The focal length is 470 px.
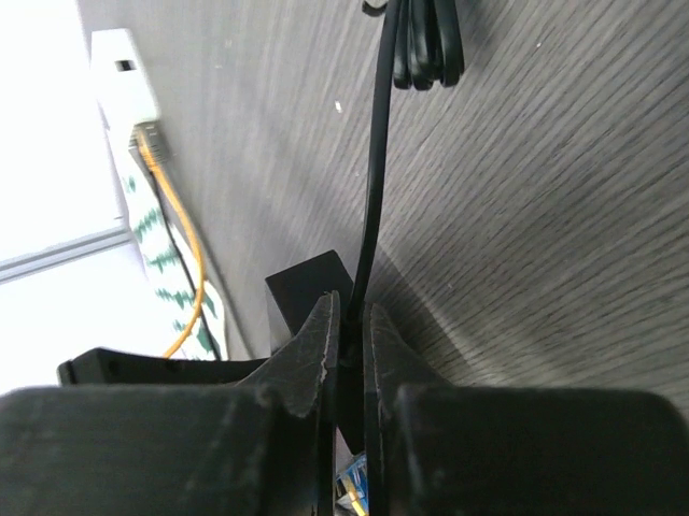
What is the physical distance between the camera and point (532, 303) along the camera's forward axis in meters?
0.121

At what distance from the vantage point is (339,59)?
0.154 meters

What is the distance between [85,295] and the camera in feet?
2.846

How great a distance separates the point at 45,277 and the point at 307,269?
2.858ft

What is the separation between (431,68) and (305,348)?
2.73 inches

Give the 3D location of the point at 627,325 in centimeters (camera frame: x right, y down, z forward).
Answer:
(6.3, 1.5, 10.0)

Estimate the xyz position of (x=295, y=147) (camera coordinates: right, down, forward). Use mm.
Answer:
(-21, -48, 202)

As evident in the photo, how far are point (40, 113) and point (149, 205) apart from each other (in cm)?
21.7

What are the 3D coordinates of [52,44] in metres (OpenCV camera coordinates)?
(-0.337, -0.247, 0.547)

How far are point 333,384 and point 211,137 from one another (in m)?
0.241

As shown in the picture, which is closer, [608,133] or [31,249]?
[608,133]

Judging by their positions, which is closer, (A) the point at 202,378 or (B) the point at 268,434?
(B) the point at 268,434

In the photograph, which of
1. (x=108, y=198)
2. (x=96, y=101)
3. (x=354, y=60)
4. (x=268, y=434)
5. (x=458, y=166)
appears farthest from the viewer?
(x=108, y=198)

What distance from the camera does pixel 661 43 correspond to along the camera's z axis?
77 mm

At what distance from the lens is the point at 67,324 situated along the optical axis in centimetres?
83.5

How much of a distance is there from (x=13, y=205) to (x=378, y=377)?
2.759 feet

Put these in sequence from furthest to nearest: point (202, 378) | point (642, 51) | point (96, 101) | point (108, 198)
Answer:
1. point (108, 198)
2. point (96, 101)
3. point (202, 378)
4. point (642, 51)

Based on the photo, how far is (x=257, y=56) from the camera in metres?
0.201

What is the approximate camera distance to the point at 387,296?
181 mm

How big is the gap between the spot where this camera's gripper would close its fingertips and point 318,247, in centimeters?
7.4

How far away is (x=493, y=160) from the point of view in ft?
0.379

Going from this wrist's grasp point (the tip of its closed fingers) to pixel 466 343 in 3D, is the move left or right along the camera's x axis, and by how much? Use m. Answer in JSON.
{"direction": "right", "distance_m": 0.037}

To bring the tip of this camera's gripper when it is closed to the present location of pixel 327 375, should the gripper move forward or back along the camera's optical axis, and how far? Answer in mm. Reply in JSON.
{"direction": "back", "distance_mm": 63}

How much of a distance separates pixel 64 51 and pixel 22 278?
1.544 ft

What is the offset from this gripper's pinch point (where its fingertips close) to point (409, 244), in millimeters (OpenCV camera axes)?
(19, -22, 8)

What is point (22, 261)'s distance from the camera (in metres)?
0.843

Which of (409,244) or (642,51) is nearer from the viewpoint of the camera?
(642,51)
